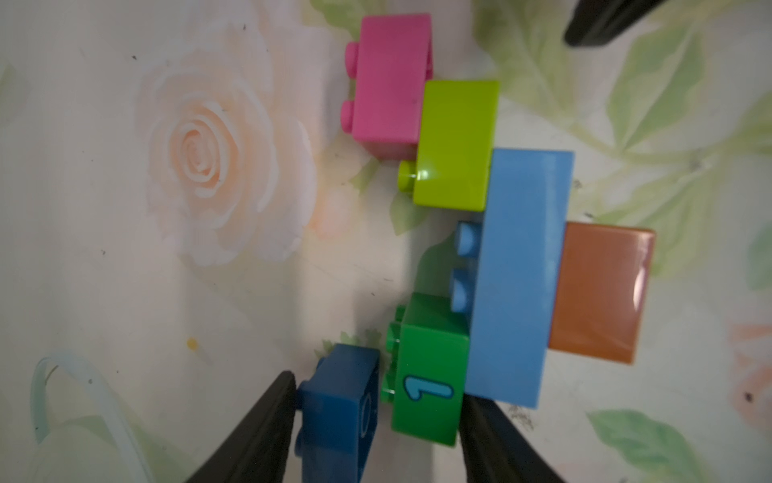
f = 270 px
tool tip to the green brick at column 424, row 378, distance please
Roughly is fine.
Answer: around 0.02 m
